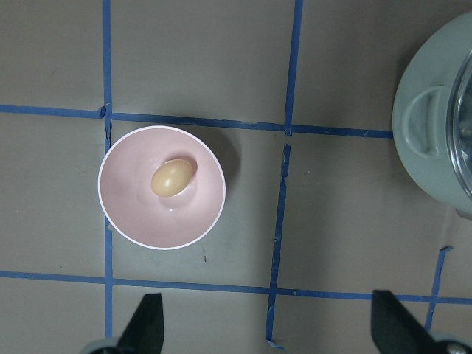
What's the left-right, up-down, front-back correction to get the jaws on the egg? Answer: left: 9.7 cm, up: 2.7 cm, forward: 26.9 cm
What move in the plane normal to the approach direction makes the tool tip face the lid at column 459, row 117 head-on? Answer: right: 19.9 cm, up: 9.6 cm
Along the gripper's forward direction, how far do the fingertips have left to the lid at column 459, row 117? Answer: roughly 18.1 cm
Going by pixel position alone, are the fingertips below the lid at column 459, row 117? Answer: yes
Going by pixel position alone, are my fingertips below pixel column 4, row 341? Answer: no
